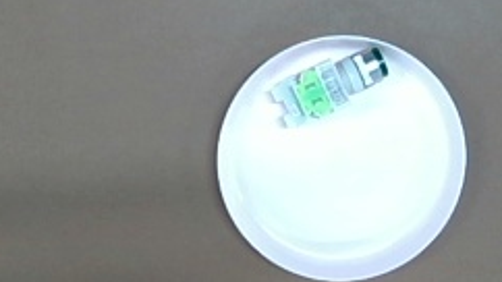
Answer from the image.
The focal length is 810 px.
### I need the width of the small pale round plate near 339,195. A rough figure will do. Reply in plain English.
The true width of the small pale round plate near 339,195 is 7 in.

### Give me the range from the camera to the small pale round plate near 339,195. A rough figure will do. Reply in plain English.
The camera is separated from the small pale round plate near 339,195 by 24 in.

